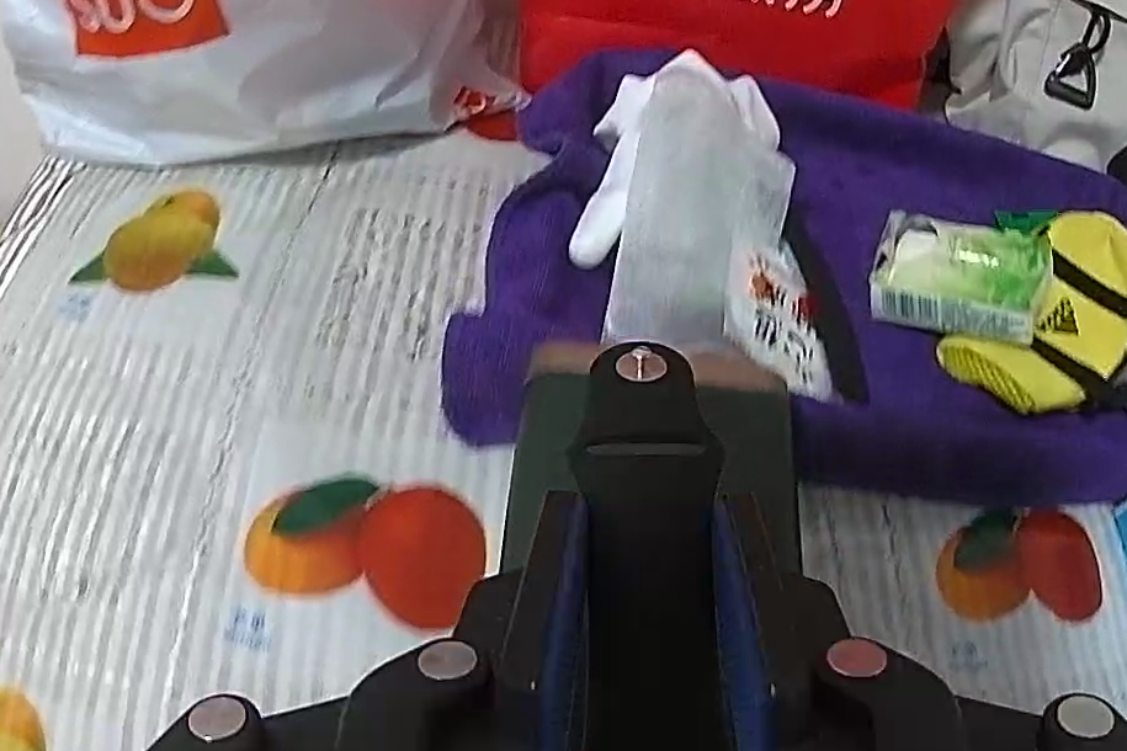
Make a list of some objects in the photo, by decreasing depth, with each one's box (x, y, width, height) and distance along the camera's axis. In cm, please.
1. green tissue packet: [871, 211, 182, 135]; 30.2 cm
2. white glove: [568, 50, 212, 218]; 28.0 cm

